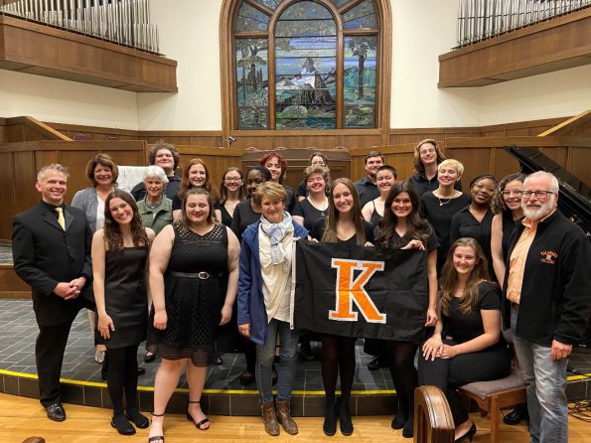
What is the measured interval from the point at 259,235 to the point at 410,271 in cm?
95

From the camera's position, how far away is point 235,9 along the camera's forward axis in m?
9.51

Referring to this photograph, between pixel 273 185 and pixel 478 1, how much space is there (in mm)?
7681

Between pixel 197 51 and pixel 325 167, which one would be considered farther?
pixel 197 51

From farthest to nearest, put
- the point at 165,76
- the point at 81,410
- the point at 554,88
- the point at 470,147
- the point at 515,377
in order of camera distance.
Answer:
the point at 165,76 → the point at 554,88 → the point at 470,147 → the point at 81,410 → the point at 515,377

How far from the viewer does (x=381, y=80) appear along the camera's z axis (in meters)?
9.40

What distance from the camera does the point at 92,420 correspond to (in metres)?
3.09

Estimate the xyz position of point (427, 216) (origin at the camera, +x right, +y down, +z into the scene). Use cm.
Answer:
(97, -4, 335)

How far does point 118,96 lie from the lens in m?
9.43

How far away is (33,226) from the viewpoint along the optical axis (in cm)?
287

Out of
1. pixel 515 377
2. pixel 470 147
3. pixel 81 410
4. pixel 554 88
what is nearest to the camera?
pixel 515 377

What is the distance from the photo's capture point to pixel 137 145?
6479mm

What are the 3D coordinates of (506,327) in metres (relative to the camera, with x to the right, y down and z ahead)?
(1.21, 0.61, 2.62)

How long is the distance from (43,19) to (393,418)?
8.10 m

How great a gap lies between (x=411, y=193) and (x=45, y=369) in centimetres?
266

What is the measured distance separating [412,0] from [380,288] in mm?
8061

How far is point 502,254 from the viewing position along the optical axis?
9.63ft

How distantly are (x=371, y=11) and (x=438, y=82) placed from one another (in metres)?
2.06

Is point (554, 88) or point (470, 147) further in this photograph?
point (554, 88)

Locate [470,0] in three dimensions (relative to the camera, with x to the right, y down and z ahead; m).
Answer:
(3.27, -4.14, 8.57)

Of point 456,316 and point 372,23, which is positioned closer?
point 456,316

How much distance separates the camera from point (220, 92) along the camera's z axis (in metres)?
9.57

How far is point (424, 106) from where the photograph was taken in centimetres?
932
